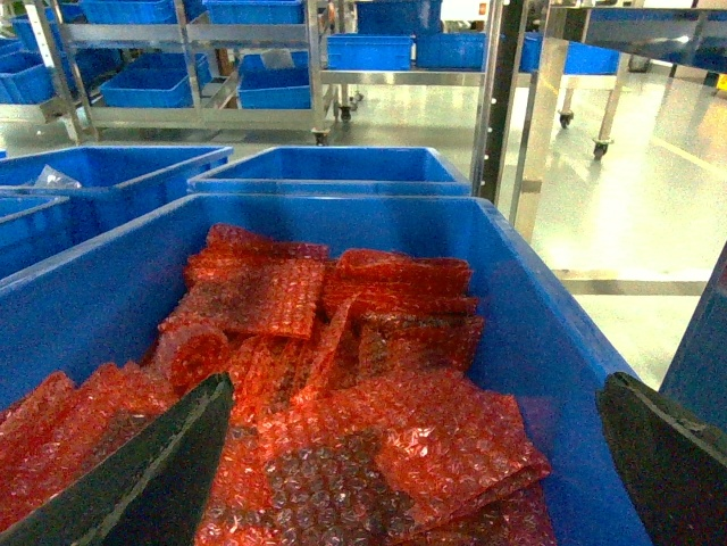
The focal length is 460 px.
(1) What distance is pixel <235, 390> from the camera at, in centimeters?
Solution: about 31.1 centimeters
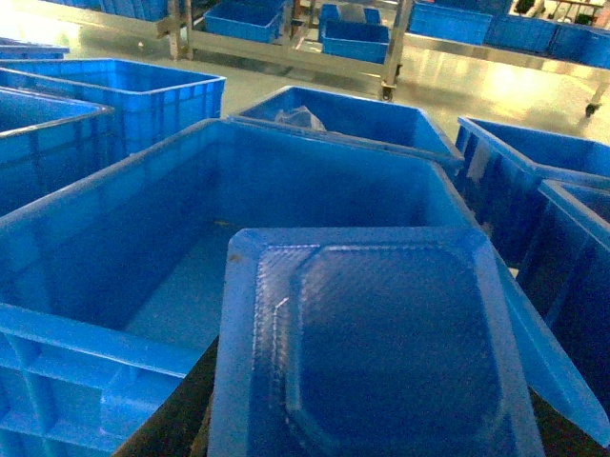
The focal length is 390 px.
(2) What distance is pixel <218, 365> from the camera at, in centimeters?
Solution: about 6.3 centimeters
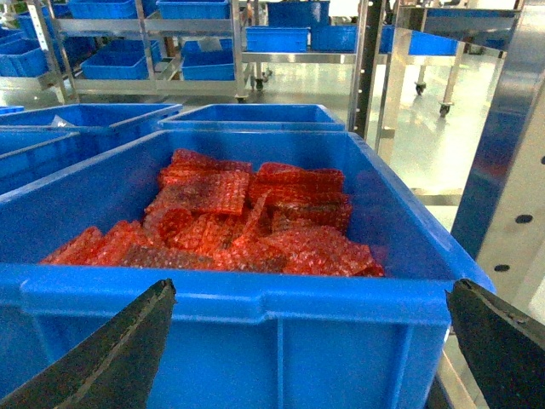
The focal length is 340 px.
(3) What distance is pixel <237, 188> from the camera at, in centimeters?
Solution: about 49.6 centimeters
